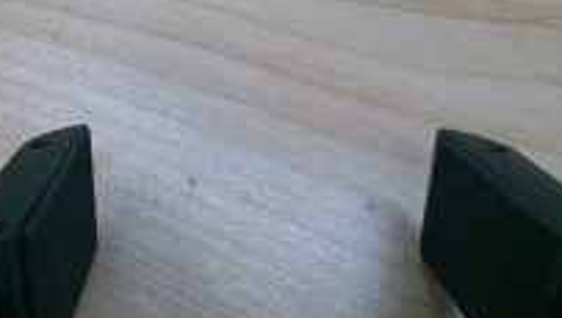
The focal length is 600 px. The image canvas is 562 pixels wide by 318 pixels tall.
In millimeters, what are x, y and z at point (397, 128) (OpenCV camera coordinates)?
(22, -6, 120)

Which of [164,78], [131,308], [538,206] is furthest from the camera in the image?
[164,78]

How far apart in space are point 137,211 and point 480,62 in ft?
0.254

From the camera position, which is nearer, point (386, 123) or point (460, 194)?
point (460, 194)

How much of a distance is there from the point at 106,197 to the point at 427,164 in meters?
0.060

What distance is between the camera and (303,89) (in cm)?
12.2

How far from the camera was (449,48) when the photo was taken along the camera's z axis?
0.132 metres

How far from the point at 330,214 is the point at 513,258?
0.038m

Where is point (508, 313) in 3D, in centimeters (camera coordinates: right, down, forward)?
(2.8, 1.9, 7.8)

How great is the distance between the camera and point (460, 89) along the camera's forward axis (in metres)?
0.127

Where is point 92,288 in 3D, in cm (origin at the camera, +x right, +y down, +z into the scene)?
(-3.2, 2.2, 9.8)

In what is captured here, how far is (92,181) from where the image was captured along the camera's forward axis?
3.86 inches

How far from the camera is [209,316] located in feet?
0.324

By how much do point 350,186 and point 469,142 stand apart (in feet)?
0.086

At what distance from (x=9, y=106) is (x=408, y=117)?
7.9 cm

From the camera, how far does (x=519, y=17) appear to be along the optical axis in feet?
0.451

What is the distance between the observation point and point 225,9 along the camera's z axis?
130 millimetres

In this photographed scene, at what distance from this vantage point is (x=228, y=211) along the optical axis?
0.354ft

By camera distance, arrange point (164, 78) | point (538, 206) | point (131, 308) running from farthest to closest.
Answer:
point (164, 78)
point (131, 308)
point (538, 206)

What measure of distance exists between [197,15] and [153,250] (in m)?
0.054

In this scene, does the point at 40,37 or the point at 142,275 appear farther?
the point at 40,37

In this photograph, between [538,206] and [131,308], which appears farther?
[131,308]

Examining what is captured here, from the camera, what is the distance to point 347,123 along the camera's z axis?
0.120 meters
